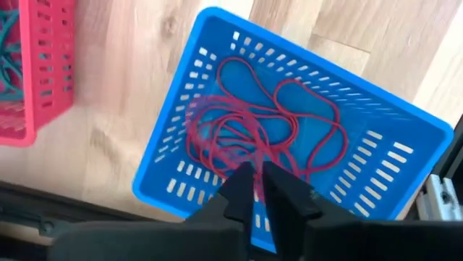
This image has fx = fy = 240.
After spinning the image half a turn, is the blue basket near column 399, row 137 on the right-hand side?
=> no
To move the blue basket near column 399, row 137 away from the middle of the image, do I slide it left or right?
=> right
